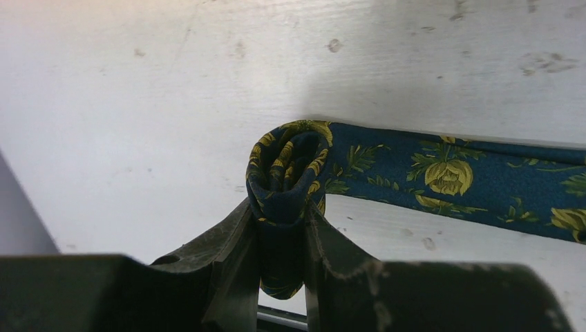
ok so pixel 254,311 and pixel 51,151, which one is further away from the camera in this shot
=> Pixel 51,151.
i need the depth for pixel 195,171
Give it in millimetres.
=> Around 244 millimetres.
In this picture, how far from the camera is pixel 108,169 (millimetres)?
=> It's about 278 millimetres away.
